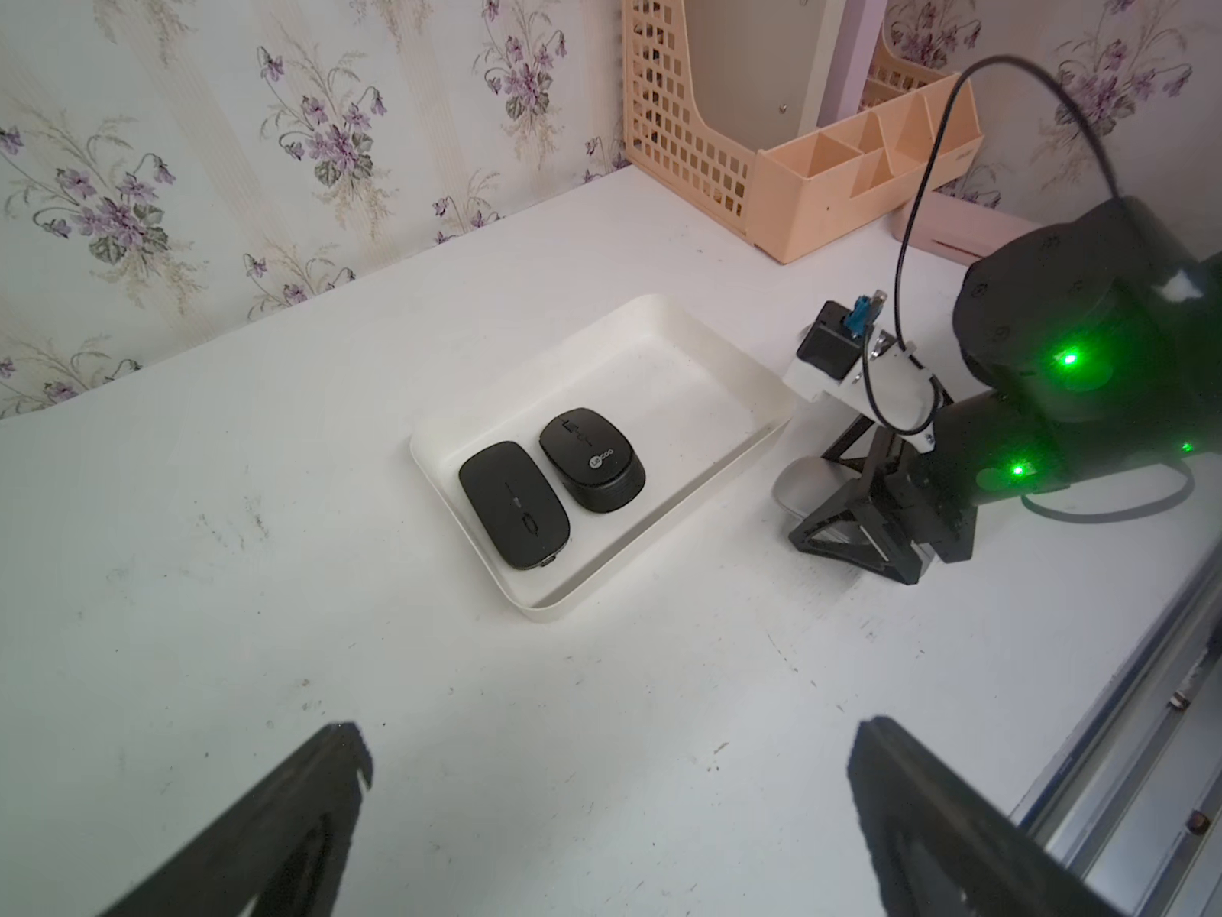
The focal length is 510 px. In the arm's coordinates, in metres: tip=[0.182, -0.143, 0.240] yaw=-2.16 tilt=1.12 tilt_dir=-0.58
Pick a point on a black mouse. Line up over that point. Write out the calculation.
Black mouse: at (514, 501)
Where the gripper would land: (627, 830)
Gap right in the picture ≈ -0.078 m
Gap up in the picture ≈ 0.189 m
Picture right, in the arm's axes = (cos(yaw), sin(yaw)) = (cos(-2.16), sin(-2.16)) = (-0.556, -0.831)
Picture up, in the arm's axes = (-sin(yaw), cos(yaw)) = (0.831, -0.556)
Move = gap right * picture right + gap up * picture up = -0.078 * (-0.556, -0.831) + 0.189 * (0.831, -0.556) = (0.200, -0.040) m
New position = tip + move = (0.182, -0.143) + (0.200, -0.040) = (0.382, -0.183) m
Length of the move = sqrt(0.200^2 + (-0.040)^2) = 0.204 m
Lined up before the move (within 0.02 m)? 0.204 >= 0.02, so no
